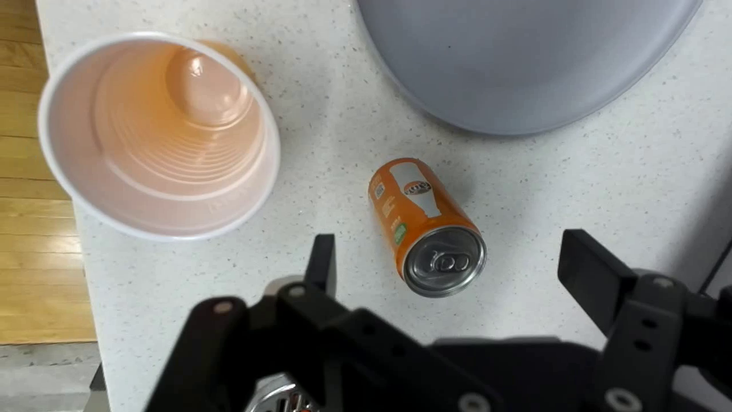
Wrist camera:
Need the farther of the grey plate and the orange cup from the camera.
=> The grey plate
How broad is the orange can? Roughly is fine.
=> 5 cm
please estimate depth for the orange can
Roughly is fine.
=> 25 cm
